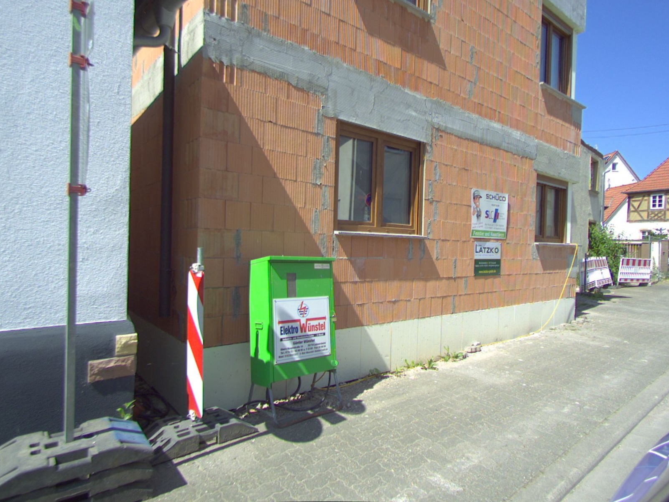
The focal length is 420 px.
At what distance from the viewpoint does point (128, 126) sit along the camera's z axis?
3238 millimetres

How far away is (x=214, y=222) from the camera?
3.64 meters

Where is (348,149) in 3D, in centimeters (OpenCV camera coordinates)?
(16, -112, 476)

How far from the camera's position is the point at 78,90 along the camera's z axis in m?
2.31

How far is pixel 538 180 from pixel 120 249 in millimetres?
7315

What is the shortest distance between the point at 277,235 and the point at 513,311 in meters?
4.68

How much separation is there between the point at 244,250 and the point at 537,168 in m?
5.77

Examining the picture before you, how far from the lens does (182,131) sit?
12.8ft

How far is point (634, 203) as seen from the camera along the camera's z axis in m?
36.7

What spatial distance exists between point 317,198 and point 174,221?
1438 mm

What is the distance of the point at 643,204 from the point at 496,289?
3840cm

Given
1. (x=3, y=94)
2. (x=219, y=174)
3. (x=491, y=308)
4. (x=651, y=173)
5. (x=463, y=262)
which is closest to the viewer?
(x=3, y=94)

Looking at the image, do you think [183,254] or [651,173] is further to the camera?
[651,173]

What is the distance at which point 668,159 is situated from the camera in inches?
1428

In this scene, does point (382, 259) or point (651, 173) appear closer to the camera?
point (382, 259)

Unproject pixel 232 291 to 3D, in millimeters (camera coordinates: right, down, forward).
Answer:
(-925, 354, 3761)

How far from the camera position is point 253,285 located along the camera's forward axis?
11.9 ft

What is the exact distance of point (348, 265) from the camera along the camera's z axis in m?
4.64

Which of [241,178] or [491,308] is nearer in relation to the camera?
[241,178]

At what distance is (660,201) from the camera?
35083mm

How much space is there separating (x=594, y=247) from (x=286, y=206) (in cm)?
1813

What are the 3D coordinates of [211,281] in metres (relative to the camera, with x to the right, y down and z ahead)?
(-1.08, 0.26, 3.63)

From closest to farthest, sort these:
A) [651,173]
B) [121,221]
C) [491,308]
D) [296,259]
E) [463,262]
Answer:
[121,221] → [296,259] → [463,262] → [491,308] → [651,173]
